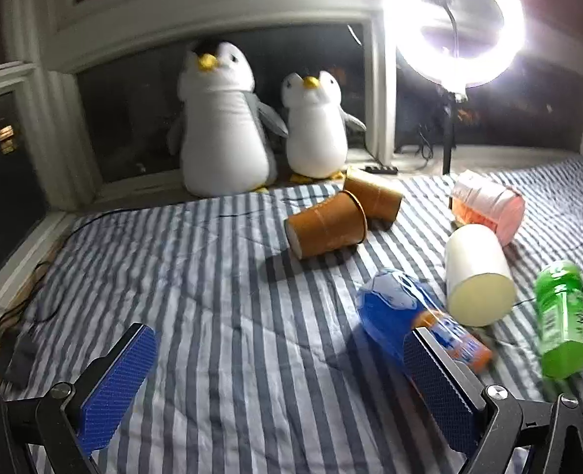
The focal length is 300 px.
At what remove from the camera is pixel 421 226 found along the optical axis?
42.1 centimetres

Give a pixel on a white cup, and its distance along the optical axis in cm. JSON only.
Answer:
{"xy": [477, 278], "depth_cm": 24.2}

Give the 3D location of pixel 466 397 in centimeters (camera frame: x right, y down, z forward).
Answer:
(5.1, 4.6, 6.7)

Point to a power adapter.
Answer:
(18, 353)

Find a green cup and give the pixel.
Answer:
(562,320)

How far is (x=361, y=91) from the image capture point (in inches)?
23.69

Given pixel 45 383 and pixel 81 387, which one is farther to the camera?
pixel 45 383

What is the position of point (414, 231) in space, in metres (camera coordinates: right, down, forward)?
(0.180, -0.007, 0.415)

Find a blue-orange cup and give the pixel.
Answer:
[416,324]

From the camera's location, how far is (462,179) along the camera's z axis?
38.8cm

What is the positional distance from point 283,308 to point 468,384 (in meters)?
0.255

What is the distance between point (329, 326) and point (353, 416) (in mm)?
101

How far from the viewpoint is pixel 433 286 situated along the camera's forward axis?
0.326 m

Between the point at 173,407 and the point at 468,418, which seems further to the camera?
the point at 173,407

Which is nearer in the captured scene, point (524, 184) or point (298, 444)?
point (298, 444)

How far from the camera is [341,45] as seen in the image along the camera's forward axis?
0.536m

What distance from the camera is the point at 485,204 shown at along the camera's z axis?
0.345m

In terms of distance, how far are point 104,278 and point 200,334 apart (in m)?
0.194

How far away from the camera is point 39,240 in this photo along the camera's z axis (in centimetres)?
46.8

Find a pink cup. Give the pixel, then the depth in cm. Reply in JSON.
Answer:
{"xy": [489, 205], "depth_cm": 33.9}

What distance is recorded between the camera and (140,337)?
9.8cm

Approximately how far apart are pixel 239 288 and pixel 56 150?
0.558m
